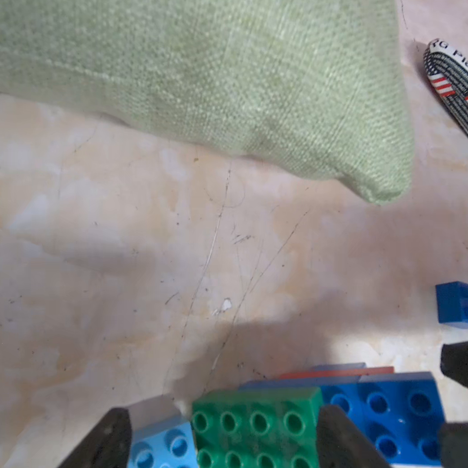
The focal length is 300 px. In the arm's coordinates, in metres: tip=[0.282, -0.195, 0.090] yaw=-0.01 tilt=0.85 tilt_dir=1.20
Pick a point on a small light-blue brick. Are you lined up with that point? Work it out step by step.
Small light-blue brick: pixel (162, 460)
Where the gripper would land, going straight down: (169, 394)
Offset right in the image ≈ -0.006 m
Offset up in the image ≈ -0.025 m
Image right, in the arm's axes = (cos(yaw), sin(yaw)) = (cos(-0.01), sin(-0.01)) = (1.000, -0.010)
Image up, in the arm's axes = (-sin(yaw), cos(yaw)) = (0.010, 1.000)
Move = offset right × image right + offset up × image up = -0.006 × (1.000, -0.010) + (-0.025) × (0.010, 1.000) = (-0.006, -0.025) m
Goal = tip + move = (0.282, -0.195) + (-0.006, -0.025) = (0.276, -0.220) m
Length of the move = √((-0.006)² + (-0.025)²) = 0.026 m
Lined up (within 0.02 m)? 0.026 ≥ 0.02, so no
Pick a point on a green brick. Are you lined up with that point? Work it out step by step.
Green brick: pixel (255, 428)
Where the gripper would land, going straight down: (169, 394)
Offset right in the image ≈ 0.030 m
Offset up in the image ≈ -0.011 m
Image right, in the arm's axes = (cos(yaw), sin(yaw)) = (cos(-0.01), sin(-0.01)) = (1.000, -0.010)
Image up, in the arm's axes = (-sin(yaw), cos(yaw)) = (0.010, 1.000)
Move = offset right × image right + offset up × image up = 0.030 × (1.000, -0.010) + (-0.011) × (0.010, 1.000) = (0.030, -0.011) m
Goal = tip + move = (0.282, -0.195) + (0.030, -0.011) = (0.312, -0.206) m
Length of the move = √(0.030² + (-0.011)²) = 0.032 m
Lined up (within 0.02 m)? 0.032 ≥ 0.02, so no
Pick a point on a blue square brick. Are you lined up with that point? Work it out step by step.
Blue square brick: pixel (461, 299)
Where the gripper would land, going straight down: (169, 394)
Offset right in the image ≈ 0.229 m
Offset up in the image ≈ 0.056 m
Image right, in the arm's axes = (cos(yaw), sin(yaw)) = (cos(-0.01), sin(-0.01)) = (1.000, -0.010)
Image up, in the arm's axes = (-sin(yaw), cos(yaw)) = (0.010, 1.000)
Move = offset right × image right + offset up × image up = 0.229 × (1.000, -0.010) + 0.056 × (0.010, 1.000) = (0.230, 0.054) m
Goal = tip + move = (0.282, -0.195) + (0.230, 0.054) = (0.512, -0.141) m
Length of the move = √(0.230² + 0.054²) = 0.236 m
Lined up (within 0.02 m)? 0.236 ≥ 0.02, so no
